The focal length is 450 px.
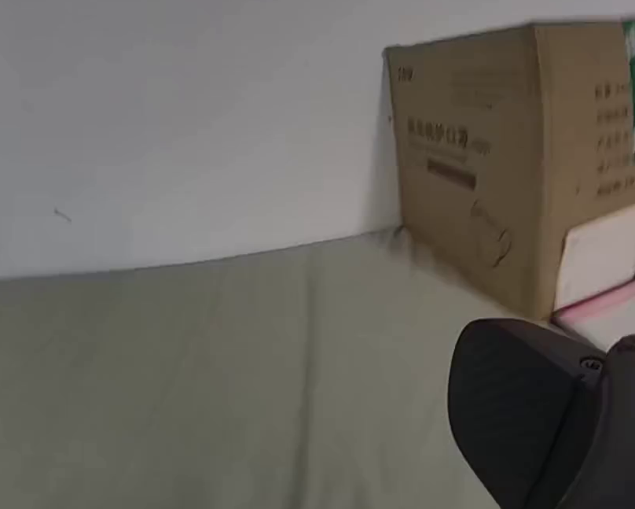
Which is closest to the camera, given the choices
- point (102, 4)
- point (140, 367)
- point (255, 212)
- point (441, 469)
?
point (441, 469)

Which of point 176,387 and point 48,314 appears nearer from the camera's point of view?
point 176,387

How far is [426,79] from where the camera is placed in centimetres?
95.0

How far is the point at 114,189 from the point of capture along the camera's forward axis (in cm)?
106.4

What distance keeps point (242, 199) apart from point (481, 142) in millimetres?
620

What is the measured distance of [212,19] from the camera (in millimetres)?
970

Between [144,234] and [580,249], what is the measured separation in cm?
99.9

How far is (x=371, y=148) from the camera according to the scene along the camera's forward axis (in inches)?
47.00

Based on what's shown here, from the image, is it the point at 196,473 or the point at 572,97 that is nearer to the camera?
the point at 196,473

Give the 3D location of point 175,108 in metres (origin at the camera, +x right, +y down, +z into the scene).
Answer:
(-0.350, -0.358, 1.029)

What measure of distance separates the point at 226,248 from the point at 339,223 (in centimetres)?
31.5

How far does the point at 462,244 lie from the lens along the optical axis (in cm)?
96.2

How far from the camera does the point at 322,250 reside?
117.5 centimetres

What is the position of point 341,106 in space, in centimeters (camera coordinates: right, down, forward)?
(7.1, -37.9, 113.3)

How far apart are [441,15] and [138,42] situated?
0.833m

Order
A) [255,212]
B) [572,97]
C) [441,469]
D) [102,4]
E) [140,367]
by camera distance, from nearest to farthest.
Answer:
[441,469]
[572,97]
[140,367]
[102,4]
[255,212]

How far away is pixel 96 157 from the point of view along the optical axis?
1023 mm

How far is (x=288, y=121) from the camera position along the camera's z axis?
1.111 m

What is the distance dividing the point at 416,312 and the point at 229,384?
362 mm

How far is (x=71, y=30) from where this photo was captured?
887mm

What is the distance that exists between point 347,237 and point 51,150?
833 millimetres

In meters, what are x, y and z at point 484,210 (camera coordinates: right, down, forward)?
(0.326, -0.068, 0.849)
